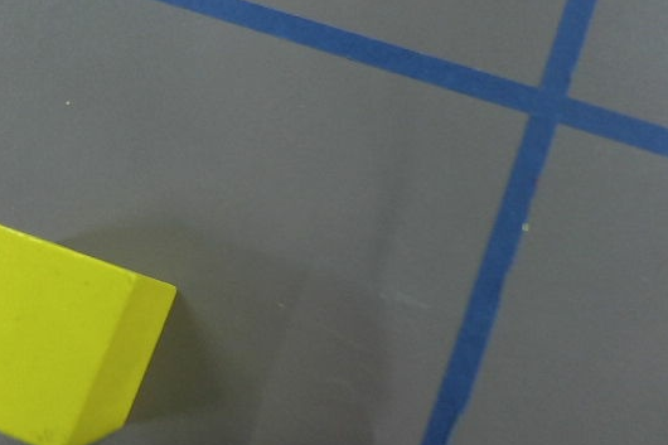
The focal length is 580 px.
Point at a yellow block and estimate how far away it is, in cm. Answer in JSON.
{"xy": [42, 334], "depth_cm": 15.2}
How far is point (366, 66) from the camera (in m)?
0.209
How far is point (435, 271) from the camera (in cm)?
19.8
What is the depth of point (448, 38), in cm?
20.9
